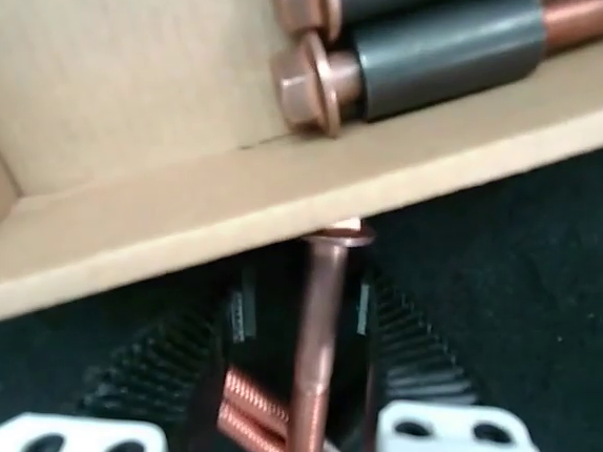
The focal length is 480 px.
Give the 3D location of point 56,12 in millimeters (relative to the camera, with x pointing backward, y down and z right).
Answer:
(-96, -44, -50)

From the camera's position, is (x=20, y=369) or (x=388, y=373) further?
(x=20, y=369)

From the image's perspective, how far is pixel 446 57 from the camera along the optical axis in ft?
0.290

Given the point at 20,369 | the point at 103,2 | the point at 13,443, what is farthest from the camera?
the point at 20,369

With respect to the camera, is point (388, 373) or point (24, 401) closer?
point (388, 373)

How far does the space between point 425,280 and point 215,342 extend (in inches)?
2.52

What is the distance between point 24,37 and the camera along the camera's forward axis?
9.8cm

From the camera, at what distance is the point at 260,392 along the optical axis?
0.141 m

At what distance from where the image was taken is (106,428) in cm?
7.4

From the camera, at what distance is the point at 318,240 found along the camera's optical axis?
0.353ft

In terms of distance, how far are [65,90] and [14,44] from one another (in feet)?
0.043

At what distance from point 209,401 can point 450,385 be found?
1.85 inches

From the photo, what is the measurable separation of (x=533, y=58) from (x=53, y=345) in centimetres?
13.5

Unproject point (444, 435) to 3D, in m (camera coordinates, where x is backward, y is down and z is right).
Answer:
(-0.072, 0.031, 0.021)

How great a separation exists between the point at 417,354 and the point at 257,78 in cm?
6.6

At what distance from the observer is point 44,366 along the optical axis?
5.24 inches

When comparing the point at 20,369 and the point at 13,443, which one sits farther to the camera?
the point at 20,369

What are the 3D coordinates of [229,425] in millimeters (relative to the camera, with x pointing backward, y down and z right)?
(-140, 57, -21)

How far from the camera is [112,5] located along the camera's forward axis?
3.80 inches

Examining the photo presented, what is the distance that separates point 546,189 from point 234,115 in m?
0.083

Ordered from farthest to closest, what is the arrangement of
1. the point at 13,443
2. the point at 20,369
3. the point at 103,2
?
the point at 20,369 → the point at 103,2 → the point at 13,443

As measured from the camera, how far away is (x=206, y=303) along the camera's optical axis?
0.350 feet

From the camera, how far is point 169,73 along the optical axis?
4.04 inches
